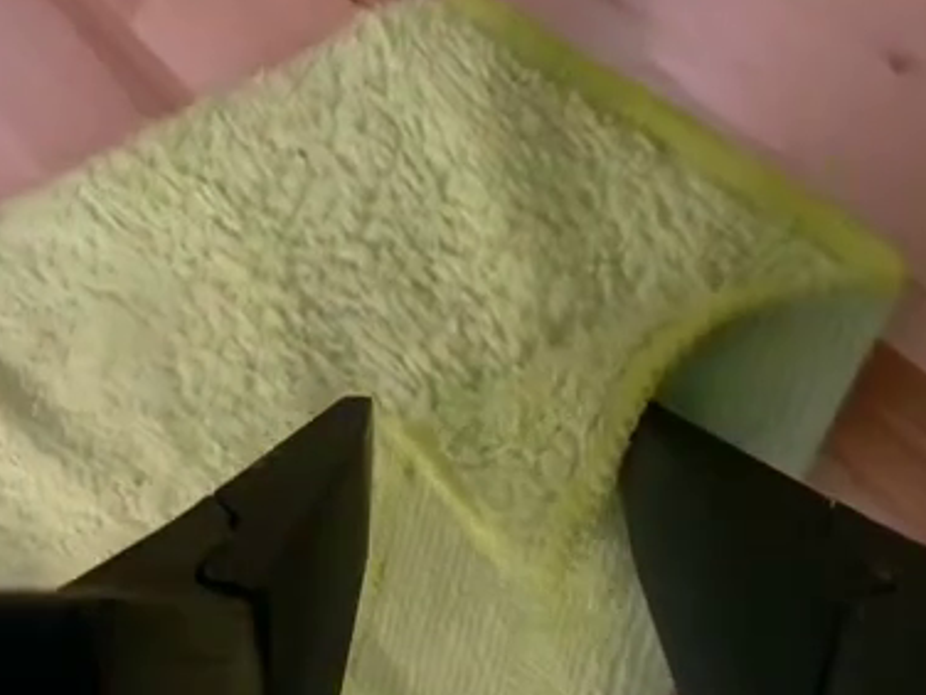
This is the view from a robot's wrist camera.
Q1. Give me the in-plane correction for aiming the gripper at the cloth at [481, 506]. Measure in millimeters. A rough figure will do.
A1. 3 to the left, 19 down

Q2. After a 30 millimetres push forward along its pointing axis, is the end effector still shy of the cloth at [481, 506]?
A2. no

